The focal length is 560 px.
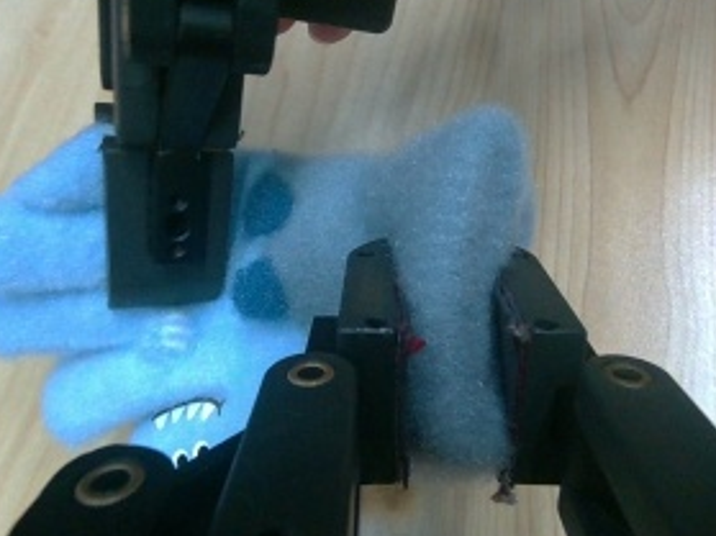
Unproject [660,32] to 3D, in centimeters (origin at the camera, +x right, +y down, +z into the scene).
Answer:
(10.0, -7.8, 17.9)

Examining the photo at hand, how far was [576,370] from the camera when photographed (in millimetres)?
73

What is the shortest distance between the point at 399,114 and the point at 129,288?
0.393ft

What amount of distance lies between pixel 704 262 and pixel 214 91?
135 millimetres

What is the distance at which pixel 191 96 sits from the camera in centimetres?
9.6

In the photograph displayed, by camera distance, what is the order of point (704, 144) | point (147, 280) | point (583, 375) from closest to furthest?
1. point (583, 375)
2. point (147, 280)
3. point (704, 144)

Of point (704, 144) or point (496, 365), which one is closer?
point (496, 365)

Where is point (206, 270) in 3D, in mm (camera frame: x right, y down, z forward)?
(-29, 1, 108)

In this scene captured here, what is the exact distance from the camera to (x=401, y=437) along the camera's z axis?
80 mm

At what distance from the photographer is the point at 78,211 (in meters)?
0.119

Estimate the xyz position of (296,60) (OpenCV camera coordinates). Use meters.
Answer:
(-0.025, -0.085, 0.228)

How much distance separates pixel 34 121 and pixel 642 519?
11.80 inches

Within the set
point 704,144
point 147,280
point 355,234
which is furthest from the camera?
point 704,144

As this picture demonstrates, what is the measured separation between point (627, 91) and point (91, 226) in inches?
6.34

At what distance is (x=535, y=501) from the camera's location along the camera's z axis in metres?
0.143

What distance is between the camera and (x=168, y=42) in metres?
0.088

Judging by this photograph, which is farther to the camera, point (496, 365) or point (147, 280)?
point (147, 280)

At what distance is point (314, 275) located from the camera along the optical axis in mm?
100

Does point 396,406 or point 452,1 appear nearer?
point 396,406

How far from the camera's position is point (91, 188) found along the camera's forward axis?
116 mm

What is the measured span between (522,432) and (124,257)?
0.085 metres

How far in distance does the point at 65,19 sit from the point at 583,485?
32.8 centimetres

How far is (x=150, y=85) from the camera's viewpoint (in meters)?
0.098
